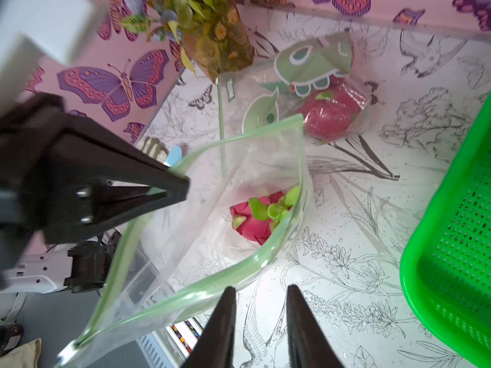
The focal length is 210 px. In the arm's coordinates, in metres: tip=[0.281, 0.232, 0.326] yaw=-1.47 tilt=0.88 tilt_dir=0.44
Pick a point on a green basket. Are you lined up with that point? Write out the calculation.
Green basket: at (481, 261)
Where the gripper would land if it went straight down: (325, 272)
Error right in the picture ≈ 0.218 m
Error up in the picture ≈ 0.018 m
Picture right, in the arm's axes = (cos(yaw), sin(yaw)) = (cos(-1.47), sin(-1.47)) = (0.101, -0.995)
Picture up, in the arm's axes = (-sin(yaw), cos(yaw)) = (0.995, 0.101)
Move = error right * picture right + error up * picture up = 0.218 * (0.101, -0.995) + 0.018 * (0.995, 0.101) = (0.040, -0.215) m
New position = tip + move = (0.281, 0.232) + (0.040, -0.215) = (0.321, 0.017) m
Distance to move = sqrt(0.040^2 + (-0.215)^2) = 0.219 m
Lined up (within 0.02 m)? 0.219 >= 0.02, so no
